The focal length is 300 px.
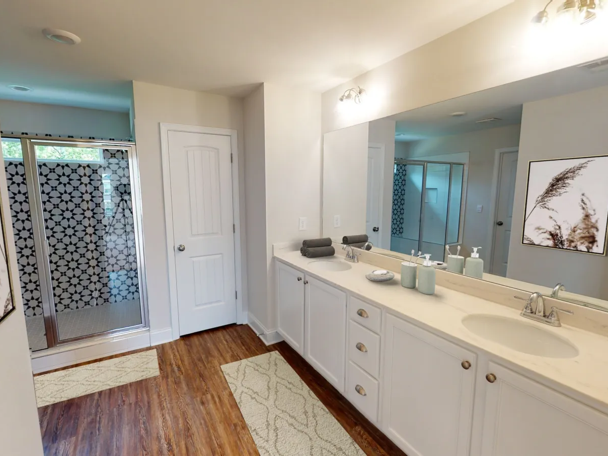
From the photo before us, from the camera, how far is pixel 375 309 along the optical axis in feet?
5.44

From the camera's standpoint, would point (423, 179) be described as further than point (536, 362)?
Yes

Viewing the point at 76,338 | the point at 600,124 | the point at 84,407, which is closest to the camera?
the point at 600,124

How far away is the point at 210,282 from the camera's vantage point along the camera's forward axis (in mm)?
2987

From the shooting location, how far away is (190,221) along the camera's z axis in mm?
2808

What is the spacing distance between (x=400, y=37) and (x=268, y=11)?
32.4 inches

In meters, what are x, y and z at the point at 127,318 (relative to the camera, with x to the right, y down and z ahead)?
(-1.76, 0.90, 2.90)

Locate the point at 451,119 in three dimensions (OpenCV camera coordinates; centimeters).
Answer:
(93, -69, 193)

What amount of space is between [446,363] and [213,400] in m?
1.58

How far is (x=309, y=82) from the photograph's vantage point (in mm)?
2569

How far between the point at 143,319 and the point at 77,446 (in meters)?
1.19

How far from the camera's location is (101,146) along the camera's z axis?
8.27 ft

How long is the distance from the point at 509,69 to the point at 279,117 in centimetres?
167

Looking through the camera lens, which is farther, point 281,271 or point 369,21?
point 281,271

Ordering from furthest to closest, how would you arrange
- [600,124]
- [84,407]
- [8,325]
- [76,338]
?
[76,338]
[84,407]
[600,124]
[8,325]

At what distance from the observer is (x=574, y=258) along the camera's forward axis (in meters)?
1.43

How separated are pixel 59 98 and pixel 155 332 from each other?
2493 mm

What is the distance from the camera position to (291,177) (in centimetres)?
276

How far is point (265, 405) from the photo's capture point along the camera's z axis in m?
2.02

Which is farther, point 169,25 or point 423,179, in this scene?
point 423,179

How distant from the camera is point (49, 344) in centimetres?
242

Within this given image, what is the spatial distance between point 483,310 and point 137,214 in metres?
2.67

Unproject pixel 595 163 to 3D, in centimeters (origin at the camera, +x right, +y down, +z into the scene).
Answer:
(126, -28, 134)
